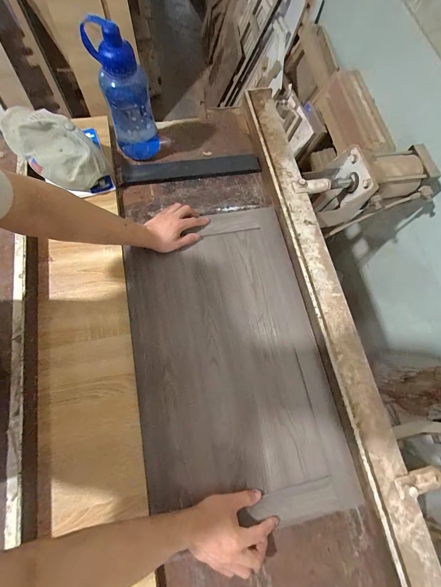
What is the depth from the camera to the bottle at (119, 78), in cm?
59.0
